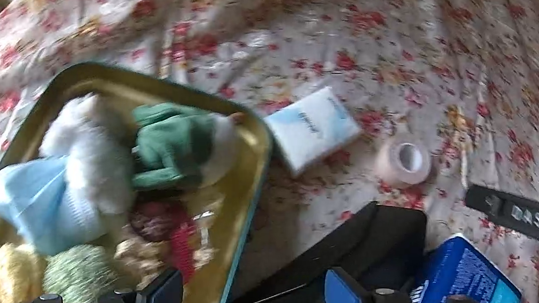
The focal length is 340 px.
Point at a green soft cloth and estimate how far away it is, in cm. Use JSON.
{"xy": [173, 149], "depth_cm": 20.7}
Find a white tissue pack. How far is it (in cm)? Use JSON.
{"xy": [310, 128], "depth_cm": 27.0}
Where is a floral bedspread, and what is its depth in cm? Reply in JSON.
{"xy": [450, 19], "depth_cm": 39.0}
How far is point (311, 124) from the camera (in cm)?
27.1
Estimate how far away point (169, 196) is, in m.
0.241
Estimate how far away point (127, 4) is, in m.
0.275
